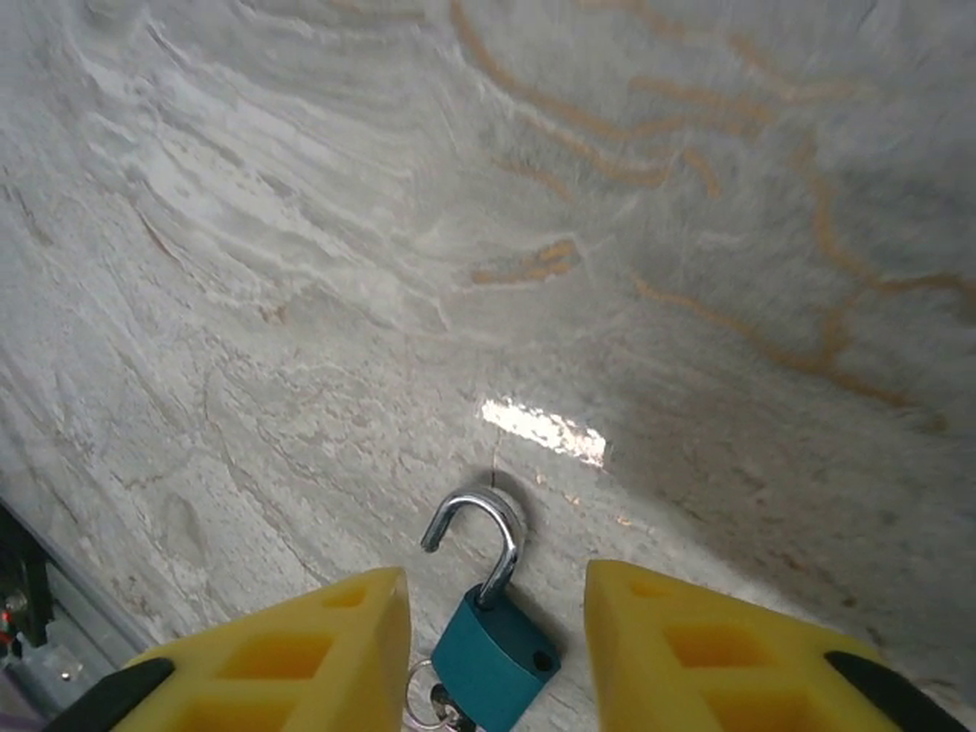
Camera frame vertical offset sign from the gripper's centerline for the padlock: down
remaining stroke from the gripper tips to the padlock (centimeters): 1.6
